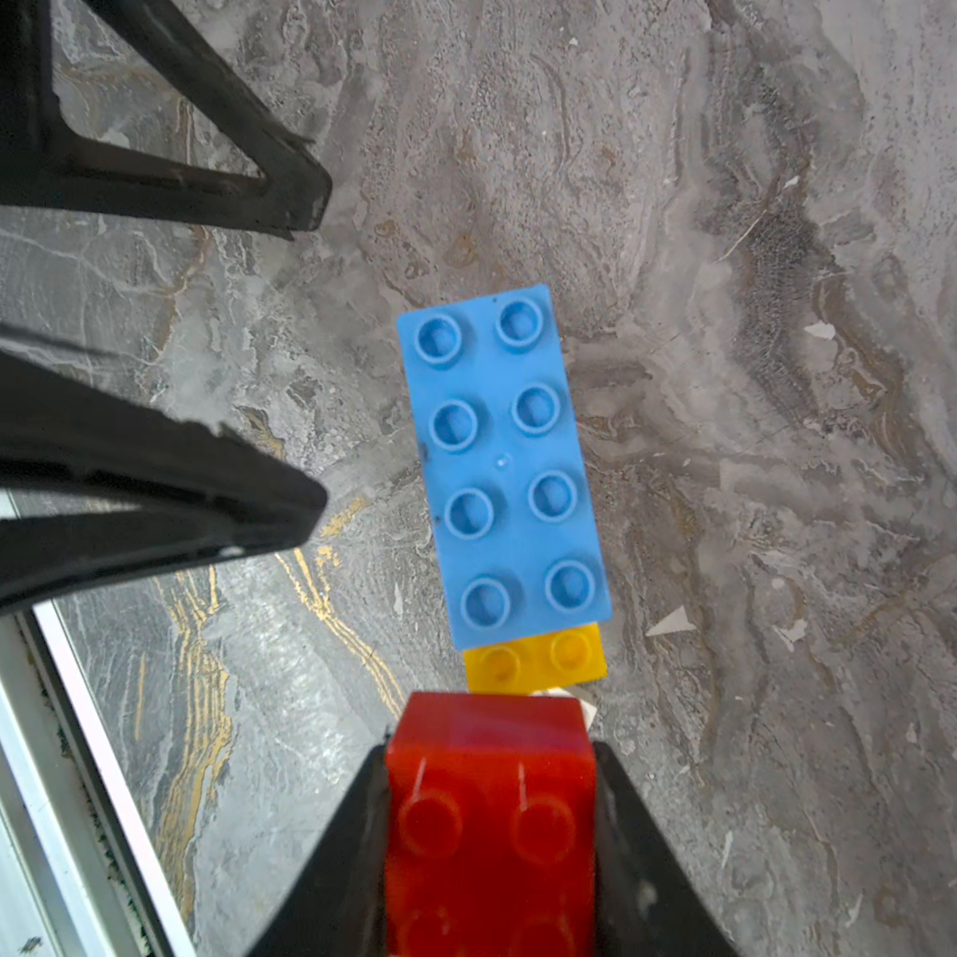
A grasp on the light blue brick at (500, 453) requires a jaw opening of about 3.2 centimetres.
